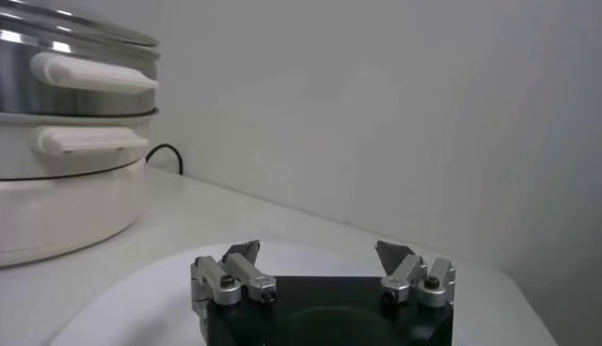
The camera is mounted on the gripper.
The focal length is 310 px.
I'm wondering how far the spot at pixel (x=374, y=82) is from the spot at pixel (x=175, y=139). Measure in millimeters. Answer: 412 millimeters
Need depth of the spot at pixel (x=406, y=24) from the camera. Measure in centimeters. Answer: 46.6 centimeters
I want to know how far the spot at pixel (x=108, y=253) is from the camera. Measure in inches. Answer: 13.4 inches
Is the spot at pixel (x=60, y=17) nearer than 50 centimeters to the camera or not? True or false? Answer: true
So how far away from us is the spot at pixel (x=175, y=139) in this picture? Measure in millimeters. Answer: 635 millimeters
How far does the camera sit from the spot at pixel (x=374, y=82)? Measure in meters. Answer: 0.495 meters
